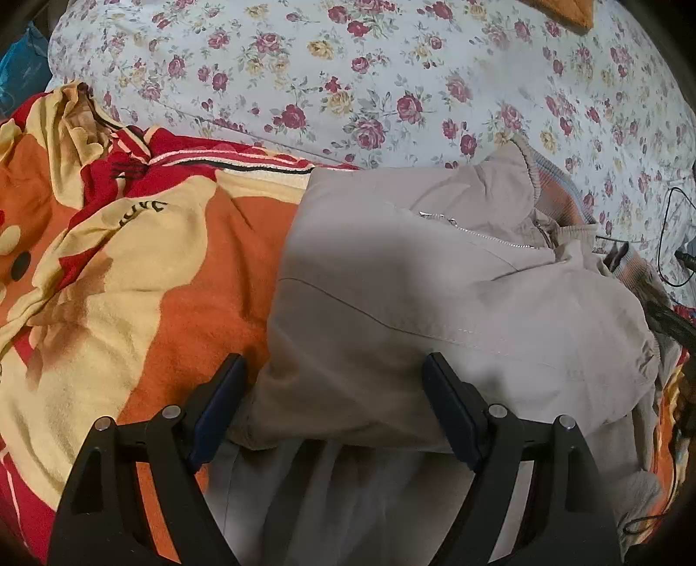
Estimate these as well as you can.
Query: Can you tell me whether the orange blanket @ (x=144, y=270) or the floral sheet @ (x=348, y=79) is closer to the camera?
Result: orange blanket
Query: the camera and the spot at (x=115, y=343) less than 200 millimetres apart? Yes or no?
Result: yes
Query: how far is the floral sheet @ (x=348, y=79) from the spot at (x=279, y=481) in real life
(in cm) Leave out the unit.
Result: 29.2
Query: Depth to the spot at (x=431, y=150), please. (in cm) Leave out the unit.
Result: 22.2
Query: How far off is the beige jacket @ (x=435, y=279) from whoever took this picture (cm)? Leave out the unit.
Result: 13.4
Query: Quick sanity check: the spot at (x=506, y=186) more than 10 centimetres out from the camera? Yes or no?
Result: yes
